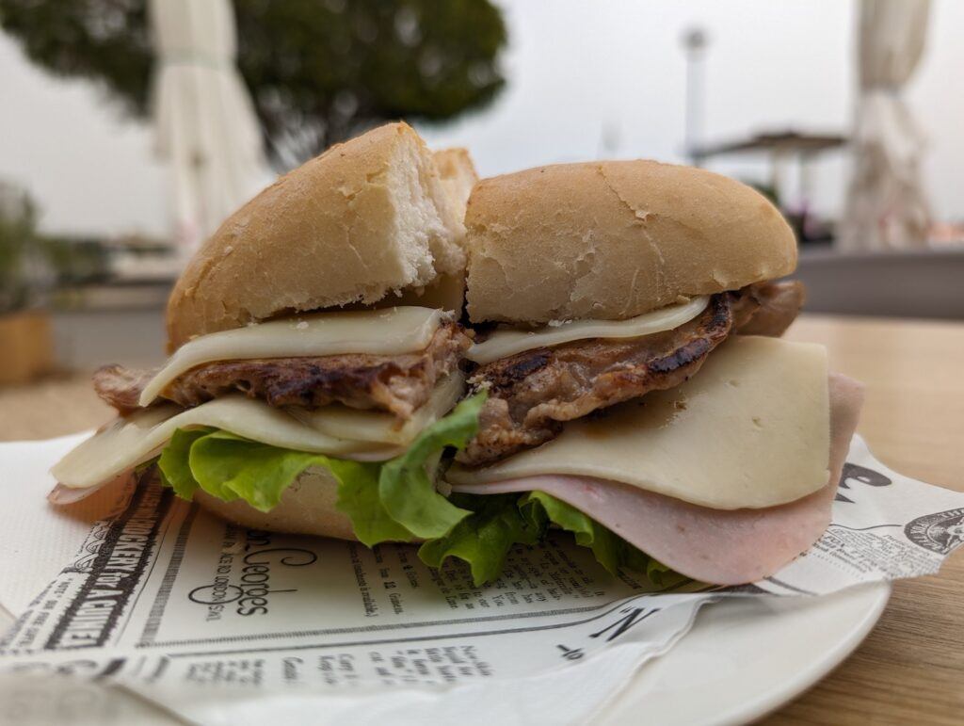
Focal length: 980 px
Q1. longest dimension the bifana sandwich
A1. 167 millimetres.

